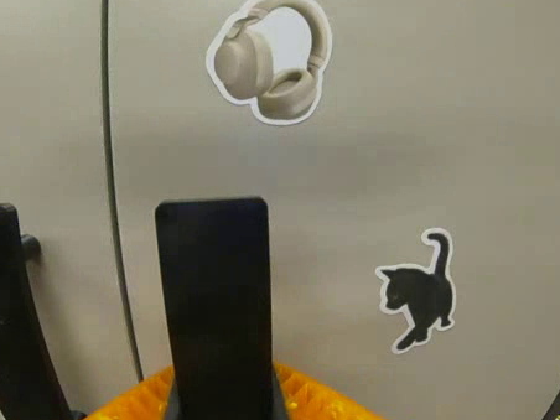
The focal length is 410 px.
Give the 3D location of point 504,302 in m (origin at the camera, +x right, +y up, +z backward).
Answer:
(0.127, -0.059, -0.190)

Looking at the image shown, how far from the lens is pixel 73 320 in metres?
0.161

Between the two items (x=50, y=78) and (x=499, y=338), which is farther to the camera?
(x=499, y=338)

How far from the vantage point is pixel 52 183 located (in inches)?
5.80

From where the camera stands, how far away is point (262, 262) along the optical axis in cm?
10.4

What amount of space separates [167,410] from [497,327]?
18.2 cm

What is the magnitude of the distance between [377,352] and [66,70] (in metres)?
0.206

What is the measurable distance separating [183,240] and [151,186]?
0.205 feet

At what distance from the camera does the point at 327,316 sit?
0.567ft

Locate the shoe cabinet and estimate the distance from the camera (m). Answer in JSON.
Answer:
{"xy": [392, 139], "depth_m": 0.161}

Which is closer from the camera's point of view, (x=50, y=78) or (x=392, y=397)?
(x=50, y=78)

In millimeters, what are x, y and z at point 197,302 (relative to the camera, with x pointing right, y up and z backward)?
(-22, -29, -103)

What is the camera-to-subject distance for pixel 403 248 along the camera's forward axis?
17.2 centimetres

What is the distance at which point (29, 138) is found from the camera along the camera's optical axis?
14.1cm

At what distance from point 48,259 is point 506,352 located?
0.843ft

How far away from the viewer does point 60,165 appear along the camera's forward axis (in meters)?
0.146

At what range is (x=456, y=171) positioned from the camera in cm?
17.0
